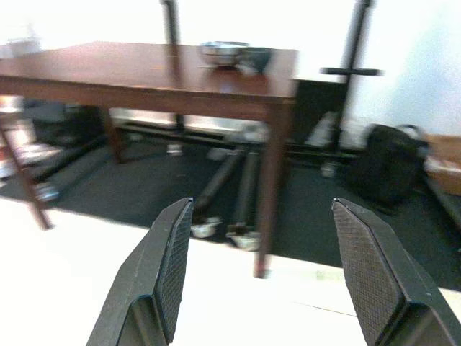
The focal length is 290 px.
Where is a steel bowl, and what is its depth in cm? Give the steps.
Location: (218, 53)
Endpoints: (200, 54), (240, 54)
Size in pixels = 240 - 200 = 40 px
Real size: about 12.8 cm
Depth = focal length * real size / size in pixels = 290 * 12.8 / 40 = 92.8 cm
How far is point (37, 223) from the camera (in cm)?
122.4
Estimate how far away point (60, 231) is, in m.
1.188
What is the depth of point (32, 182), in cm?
108.0
